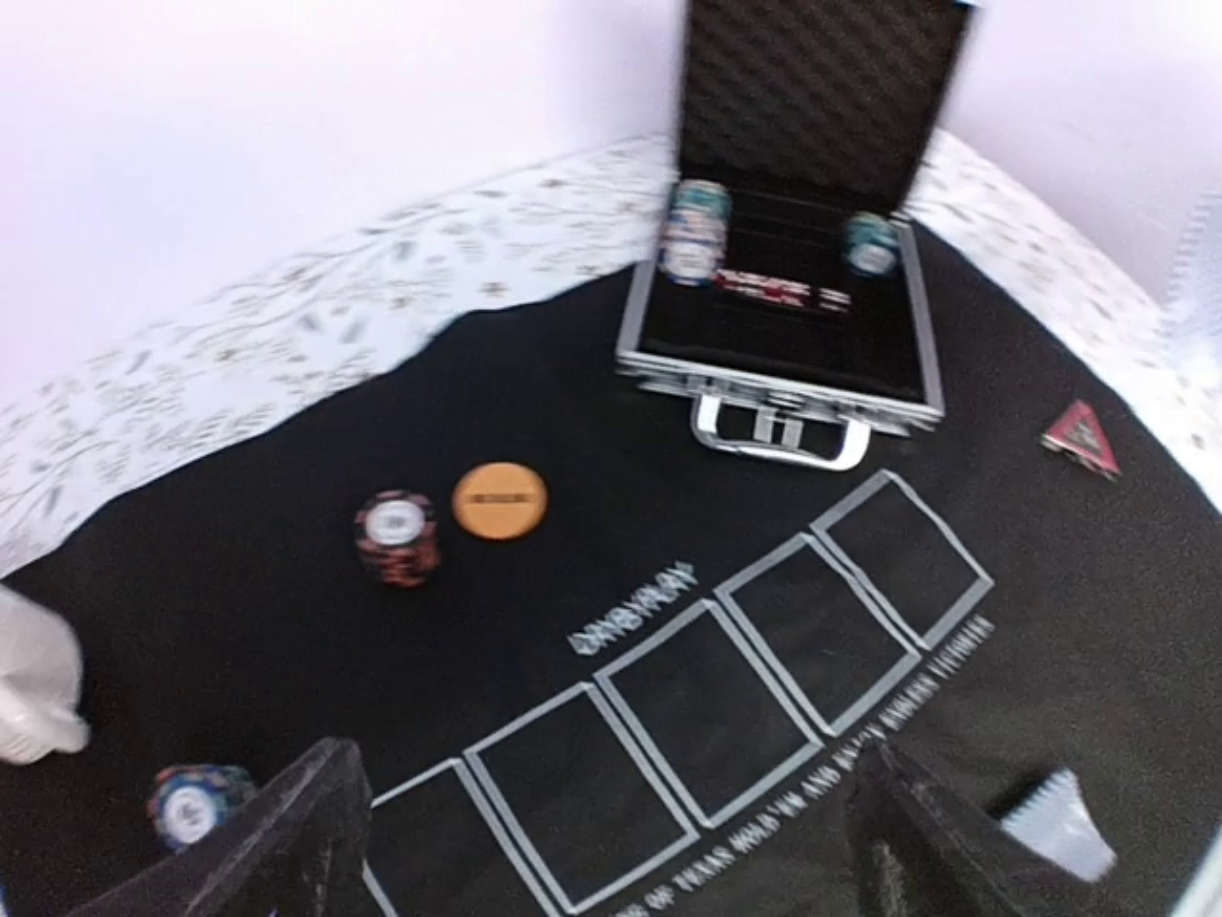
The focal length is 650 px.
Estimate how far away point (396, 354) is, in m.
0.433
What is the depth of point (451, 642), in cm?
32.3
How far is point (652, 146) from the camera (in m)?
0.587
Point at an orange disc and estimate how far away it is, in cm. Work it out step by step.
Location: (503, 495)
Edges: (453, 501), (547, 501)
Apparent size = 547 − 453 = 94 px
Physical size ≈ 5.4 cm
Depth = focal length × physical size ÷ apparent size = 650 × 5.4 ÷ 94 = 37.3 cm
